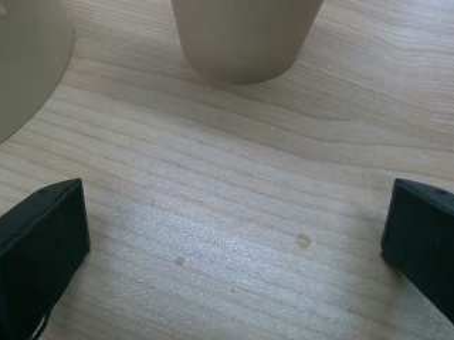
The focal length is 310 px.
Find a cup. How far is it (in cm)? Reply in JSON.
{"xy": [243, 36], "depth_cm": 10.2}
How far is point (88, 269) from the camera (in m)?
0.09
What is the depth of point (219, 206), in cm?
10.2
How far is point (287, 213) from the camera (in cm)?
10.1
